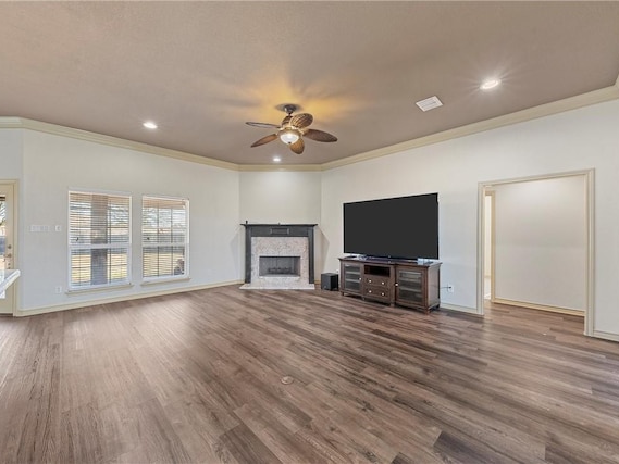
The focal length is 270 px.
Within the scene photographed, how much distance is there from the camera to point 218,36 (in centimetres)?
228

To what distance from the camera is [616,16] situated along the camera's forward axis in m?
2.17

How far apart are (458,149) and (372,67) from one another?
249 centimetres

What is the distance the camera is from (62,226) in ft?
14.2

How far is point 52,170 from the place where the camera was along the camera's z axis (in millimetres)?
4238

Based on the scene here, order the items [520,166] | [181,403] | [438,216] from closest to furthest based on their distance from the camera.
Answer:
[181,403], [520,166], [438,216]

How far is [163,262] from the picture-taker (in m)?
5.50

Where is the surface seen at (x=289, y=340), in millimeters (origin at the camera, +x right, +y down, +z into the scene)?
(-236, 1279, 3167)

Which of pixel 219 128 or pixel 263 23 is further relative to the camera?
pixel 219 128

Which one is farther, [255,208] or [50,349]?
[255,208]

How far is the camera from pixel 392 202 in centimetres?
497

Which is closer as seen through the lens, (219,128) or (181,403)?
(181,403)

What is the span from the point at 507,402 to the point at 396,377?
0.79m

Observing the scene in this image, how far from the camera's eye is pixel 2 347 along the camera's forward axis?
115 inches

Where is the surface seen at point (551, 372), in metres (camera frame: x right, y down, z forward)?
(2.20, 1.28, 2.52)

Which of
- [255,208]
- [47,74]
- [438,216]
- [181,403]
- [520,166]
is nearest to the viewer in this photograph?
[181,403]

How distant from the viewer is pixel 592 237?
335 centimetres

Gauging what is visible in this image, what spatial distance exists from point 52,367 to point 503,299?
6.43 metres

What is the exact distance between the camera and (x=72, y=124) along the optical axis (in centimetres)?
414

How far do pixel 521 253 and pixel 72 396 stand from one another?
6.25 m

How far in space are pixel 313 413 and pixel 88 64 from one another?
12.5 feet

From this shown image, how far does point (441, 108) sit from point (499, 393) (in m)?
3.32

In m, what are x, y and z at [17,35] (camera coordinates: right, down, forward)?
(-2.50, -1.69, 2.25)
